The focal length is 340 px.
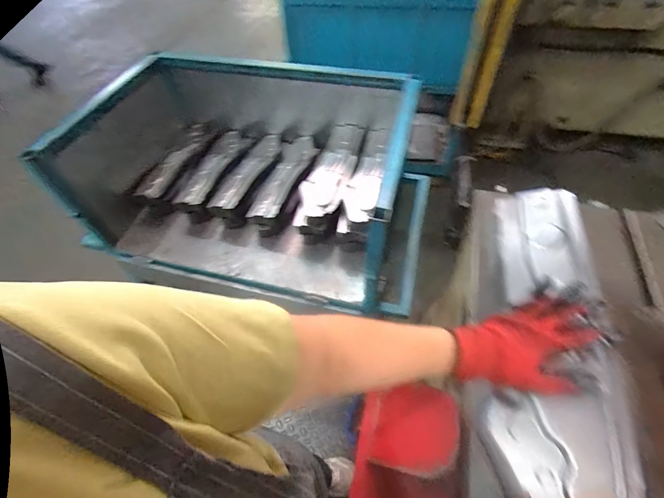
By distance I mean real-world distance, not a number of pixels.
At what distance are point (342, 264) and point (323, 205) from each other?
0.215 m

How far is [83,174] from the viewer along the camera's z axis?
1.130 meters

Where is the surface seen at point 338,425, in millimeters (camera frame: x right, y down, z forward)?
(25, 653, 1250)

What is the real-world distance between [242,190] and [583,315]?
1130 millimetres

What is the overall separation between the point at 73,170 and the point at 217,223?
480 mm

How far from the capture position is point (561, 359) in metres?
0.402

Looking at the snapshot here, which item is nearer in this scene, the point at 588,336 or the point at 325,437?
the point at 588,336

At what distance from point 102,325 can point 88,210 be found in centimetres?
120.9

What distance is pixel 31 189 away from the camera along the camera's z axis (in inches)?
40.50

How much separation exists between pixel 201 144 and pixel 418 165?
143.5 centimetres

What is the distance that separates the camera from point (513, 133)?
249.9 cm

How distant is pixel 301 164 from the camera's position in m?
1.326

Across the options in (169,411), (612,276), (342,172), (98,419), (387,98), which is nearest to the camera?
(98,419)

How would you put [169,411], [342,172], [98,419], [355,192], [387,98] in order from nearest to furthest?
[98,419], [169,411], [355,192], [342,172], [387,98]

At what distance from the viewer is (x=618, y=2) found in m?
1.723

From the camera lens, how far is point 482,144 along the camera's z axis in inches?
100.64

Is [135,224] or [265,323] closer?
[265,323]

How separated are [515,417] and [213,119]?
1.576 meters

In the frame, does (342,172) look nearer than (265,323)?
No

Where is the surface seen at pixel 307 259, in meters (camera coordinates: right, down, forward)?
(-0.090, 0.037, 1.211)

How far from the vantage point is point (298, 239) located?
4.048 feet

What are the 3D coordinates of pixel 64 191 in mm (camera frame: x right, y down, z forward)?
(-857, -186, 1083)

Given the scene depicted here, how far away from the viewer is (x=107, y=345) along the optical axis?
0.175 meters
